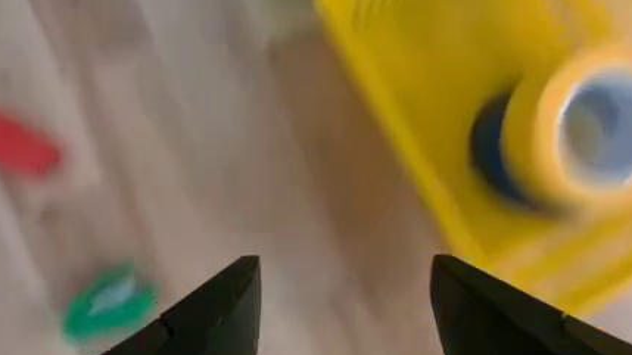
Cutting a strip off one side of this photo to lose the blue roll @ (494, 149) but keep the orange roll @ (592, 125), which side should I cut, left or right?
left

If a robot misplaced the orange roll @ (592, 125) onto the blue roll @ (494, 149)'s location, which direction in the image fixes it, left or right?
right

